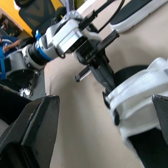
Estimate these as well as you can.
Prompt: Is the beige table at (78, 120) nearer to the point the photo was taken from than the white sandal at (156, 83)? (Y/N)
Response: N

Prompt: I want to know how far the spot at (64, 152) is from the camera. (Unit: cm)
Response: 24.5 centimetres

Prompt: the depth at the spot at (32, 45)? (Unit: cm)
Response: 33.9 centimetres

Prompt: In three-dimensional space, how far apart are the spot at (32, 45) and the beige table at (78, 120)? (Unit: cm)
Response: 20.9 centimetres

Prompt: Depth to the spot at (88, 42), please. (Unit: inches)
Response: 9.3 inches

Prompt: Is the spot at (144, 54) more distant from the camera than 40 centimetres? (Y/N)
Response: N

